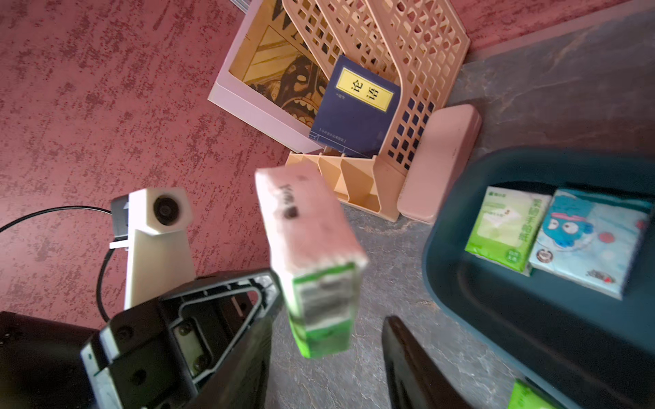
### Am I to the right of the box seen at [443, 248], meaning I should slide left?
nope

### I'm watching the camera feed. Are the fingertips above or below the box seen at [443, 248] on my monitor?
below

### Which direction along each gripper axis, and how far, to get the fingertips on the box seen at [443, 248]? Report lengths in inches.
5 in to the right, 3 in down, 6 in forward

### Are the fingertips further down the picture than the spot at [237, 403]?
nope

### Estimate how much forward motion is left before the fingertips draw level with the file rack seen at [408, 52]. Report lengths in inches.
13 in

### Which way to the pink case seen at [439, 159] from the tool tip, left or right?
right

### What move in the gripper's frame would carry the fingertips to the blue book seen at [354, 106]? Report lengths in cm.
5 cm to the right, 5 cm up, 35 cm forward

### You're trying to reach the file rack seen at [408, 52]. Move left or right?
right

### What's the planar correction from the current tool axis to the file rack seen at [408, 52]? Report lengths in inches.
5 in to the right, 5 in up

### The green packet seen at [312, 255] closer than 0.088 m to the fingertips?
yep

